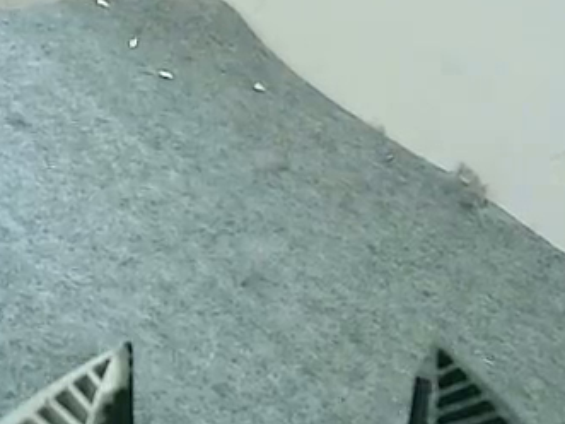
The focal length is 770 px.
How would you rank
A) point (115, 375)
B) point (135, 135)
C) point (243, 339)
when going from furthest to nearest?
point (135, 135) > point (243, 339) > point (115, 375)

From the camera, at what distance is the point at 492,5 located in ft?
1.466

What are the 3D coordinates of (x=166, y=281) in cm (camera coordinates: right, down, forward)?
(-4.3, 2.6, 28.4)

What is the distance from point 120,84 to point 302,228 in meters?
0.116

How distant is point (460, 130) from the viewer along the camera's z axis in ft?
1.520

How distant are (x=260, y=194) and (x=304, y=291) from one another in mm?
57

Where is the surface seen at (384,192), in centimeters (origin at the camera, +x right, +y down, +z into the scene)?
(4.8, -0.9, 37.1)

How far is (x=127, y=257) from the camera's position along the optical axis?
28.7cm

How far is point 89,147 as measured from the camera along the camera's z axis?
0.326 metres

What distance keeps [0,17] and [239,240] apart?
17.6 cm

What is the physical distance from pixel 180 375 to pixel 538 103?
0.289 metres

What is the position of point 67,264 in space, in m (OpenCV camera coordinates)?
(-0.078, 0.019, 0.275)

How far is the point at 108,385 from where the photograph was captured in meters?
0.110

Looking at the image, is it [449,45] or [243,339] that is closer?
[243,339]

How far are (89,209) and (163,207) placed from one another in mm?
31

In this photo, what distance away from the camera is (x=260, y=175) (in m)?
0.350

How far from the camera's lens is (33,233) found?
0.920ft

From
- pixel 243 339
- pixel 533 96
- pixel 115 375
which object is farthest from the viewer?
pixel 533 96

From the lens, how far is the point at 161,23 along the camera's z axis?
42.2 cm

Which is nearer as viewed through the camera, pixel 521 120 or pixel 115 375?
pixel 115 375

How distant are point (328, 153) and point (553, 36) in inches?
5.92

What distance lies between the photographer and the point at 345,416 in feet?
0.869

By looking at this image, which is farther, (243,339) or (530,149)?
(530,149)
